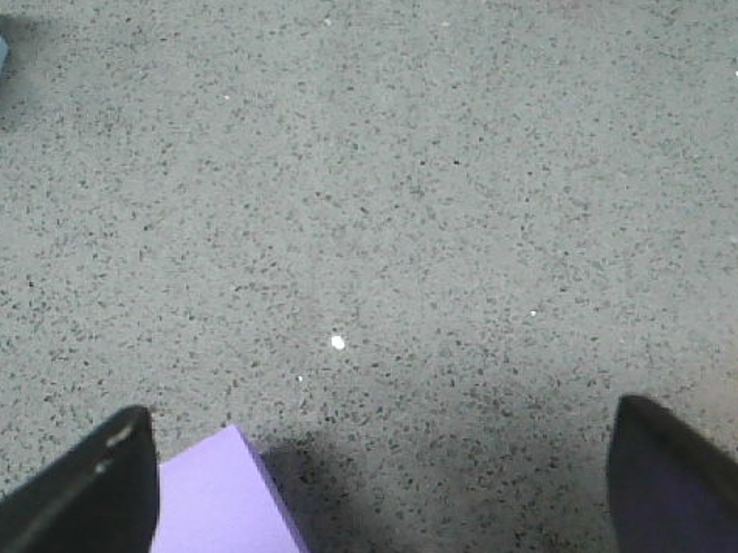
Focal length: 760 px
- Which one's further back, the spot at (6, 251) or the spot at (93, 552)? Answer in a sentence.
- The spot at (6, 251) is more distant.
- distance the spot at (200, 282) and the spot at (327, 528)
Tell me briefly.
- Around 11 cm.
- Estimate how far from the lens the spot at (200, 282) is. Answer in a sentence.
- That's 33 cm.
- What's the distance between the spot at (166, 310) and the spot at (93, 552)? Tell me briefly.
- About 24 cm, straight-line.
